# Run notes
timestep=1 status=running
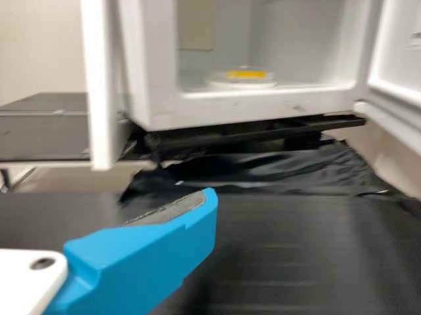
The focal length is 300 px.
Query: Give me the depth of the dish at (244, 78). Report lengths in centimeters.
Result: 35.4cm.
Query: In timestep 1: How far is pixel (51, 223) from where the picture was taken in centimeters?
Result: 22.2cm.
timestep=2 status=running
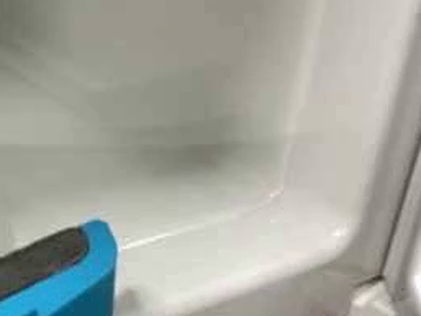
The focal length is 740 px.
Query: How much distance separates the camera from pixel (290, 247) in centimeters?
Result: 23.9cm.
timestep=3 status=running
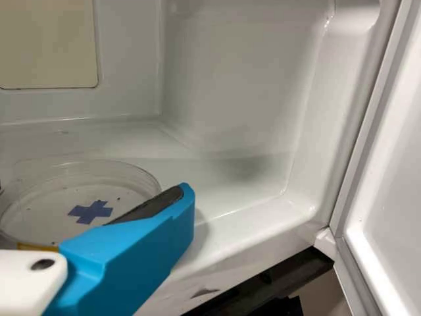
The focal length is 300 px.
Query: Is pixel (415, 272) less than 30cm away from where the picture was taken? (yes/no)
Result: Yes.
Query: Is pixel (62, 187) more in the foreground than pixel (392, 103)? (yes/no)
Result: No.
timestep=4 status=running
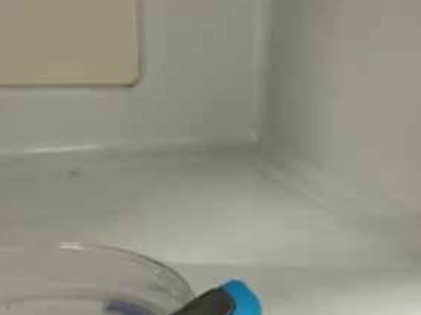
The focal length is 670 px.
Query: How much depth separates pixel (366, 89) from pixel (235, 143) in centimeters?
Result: 9.5cm.
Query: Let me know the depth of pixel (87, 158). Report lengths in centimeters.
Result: 39.0cm.
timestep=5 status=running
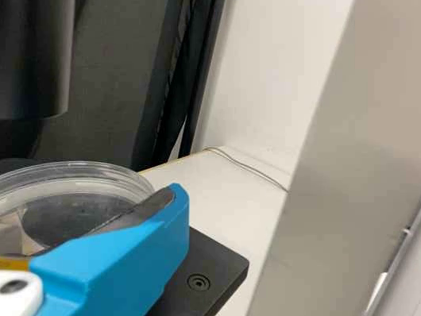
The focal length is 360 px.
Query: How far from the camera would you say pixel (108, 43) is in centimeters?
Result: 66.8cm.
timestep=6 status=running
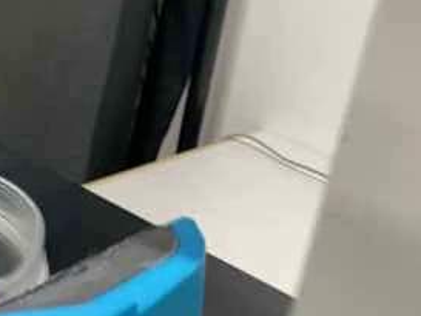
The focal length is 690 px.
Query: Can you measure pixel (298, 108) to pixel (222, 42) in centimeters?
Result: 13.1cm.
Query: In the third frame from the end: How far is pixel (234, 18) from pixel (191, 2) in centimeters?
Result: 2.7cm.
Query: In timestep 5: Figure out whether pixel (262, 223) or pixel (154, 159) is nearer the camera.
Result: Pixel (262, 223).
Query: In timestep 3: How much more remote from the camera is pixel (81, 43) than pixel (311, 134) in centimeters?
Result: 10.4cm.
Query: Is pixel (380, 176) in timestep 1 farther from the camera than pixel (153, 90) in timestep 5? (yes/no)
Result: No.
